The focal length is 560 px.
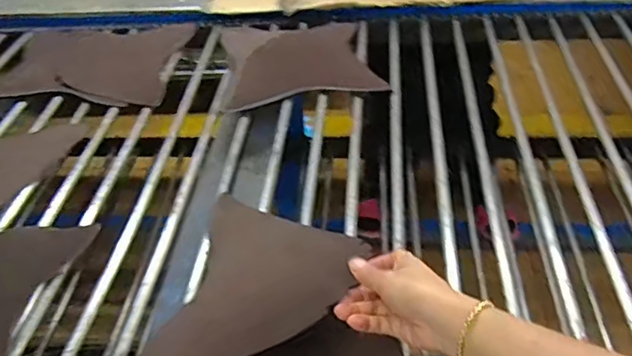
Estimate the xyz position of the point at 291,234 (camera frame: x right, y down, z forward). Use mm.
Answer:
(-29, 68, 663)

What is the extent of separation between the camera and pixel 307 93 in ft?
2.944

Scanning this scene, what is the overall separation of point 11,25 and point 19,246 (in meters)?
0.655

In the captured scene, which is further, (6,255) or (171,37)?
(171,37)

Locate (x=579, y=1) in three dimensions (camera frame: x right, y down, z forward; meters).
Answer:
(0.499, -0.335, 1.061)

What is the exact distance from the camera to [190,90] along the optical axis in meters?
0.936

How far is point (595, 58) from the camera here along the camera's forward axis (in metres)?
0.910

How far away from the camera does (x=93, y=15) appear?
1.159 m

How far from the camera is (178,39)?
105.9 centimetres

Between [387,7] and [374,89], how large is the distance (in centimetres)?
28.7

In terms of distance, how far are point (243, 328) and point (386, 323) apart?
0.523ft

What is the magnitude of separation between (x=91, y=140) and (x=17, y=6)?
532 mm

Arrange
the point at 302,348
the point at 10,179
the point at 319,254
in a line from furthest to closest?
the point at 10,179, the point at 319,254, the point at 302,348

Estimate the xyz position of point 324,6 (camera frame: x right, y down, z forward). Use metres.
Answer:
(0.016, -0.334, 1.086)

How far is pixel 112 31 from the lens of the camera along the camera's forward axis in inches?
43.02

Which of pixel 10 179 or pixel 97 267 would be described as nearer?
pixel 97 267

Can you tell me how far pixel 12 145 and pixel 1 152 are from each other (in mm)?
19

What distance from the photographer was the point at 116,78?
968 millimetres

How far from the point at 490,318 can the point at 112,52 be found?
2.855 feet

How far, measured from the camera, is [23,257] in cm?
68.0

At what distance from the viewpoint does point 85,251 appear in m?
0.682

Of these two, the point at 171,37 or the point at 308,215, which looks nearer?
the point at 308,215

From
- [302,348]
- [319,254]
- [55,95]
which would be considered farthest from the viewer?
[55,95]
